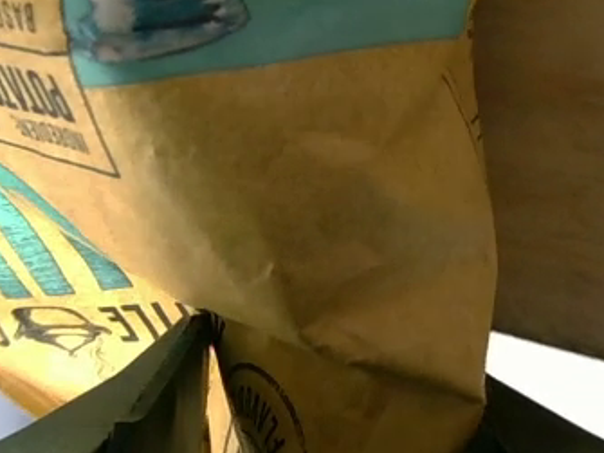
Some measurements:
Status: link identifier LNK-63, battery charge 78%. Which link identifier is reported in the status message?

The reported link identifier is LNK-63.

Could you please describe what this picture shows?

The picture shows a close-up view of a crinkled brown and teal package with printed text, with dark gripper fingers at the lower edge and a brown surface to the right.

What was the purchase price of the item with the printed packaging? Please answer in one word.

Unknown

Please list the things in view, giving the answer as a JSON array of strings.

["brown and teal printed bag", "dark gripper fingers", "brown surface", "white area"]

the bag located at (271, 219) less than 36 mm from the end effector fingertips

no

